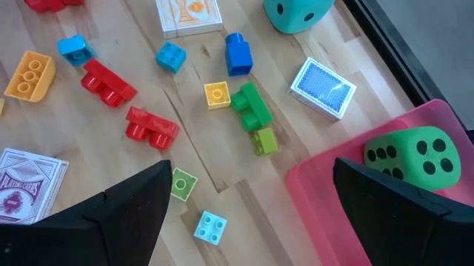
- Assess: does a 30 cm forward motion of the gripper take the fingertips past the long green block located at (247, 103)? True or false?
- True
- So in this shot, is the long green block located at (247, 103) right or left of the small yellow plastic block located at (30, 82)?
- Right
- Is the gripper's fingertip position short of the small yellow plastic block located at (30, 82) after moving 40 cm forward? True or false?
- False
